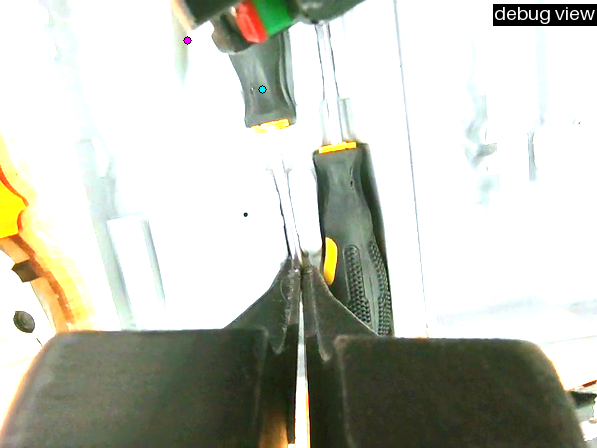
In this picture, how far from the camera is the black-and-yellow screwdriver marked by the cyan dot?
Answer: 123 millimetres
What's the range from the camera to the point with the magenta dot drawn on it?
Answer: 132 millimetres
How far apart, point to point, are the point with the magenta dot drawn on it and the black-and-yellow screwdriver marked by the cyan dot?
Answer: 37 millimetres
